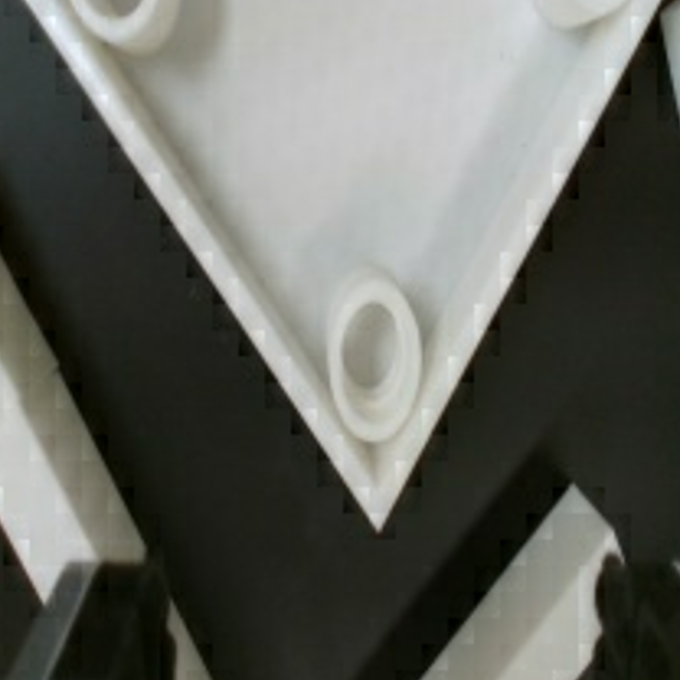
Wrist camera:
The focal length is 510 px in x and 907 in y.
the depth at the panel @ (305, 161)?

Approximately 19.7 centimeters.

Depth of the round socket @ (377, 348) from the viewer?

Approximately 20.6 centimeters.

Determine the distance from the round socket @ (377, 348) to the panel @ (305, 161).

Approximately 5.0 centimeters.

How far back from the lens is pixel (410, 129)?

Approximately 19.9 centimeters.

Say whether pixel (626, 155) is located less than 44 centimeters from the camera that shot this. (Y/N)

Y.

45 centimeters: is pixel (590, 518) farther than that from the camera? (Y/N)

N.

